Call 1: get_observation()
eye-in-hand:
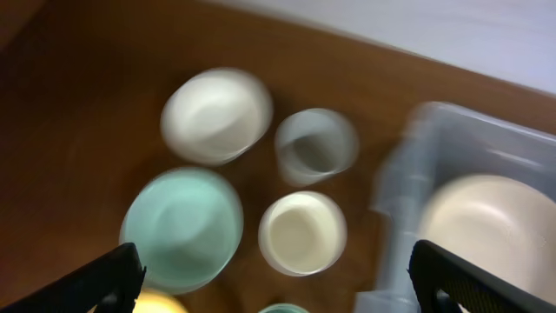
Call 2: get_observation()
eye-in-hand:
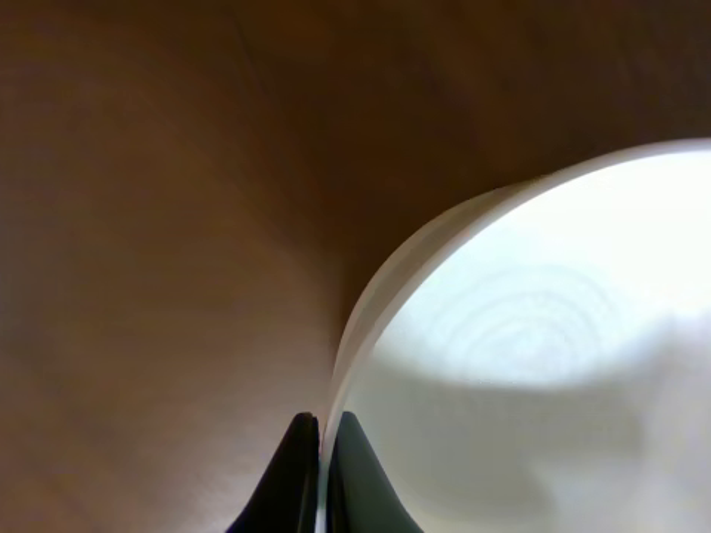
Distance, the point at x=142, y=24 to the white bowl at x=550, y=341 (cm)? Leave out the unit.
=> 12.5
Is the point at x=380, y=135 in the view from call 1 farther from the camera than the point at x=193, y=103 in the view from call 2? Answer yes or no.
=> yes
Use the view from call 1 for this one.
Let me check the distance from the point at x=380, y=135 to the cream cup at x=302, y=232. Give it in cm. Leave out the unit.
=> 21.1
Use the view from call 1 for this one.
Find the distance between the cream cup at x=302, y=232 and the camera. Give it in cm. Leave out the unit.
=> 30.5
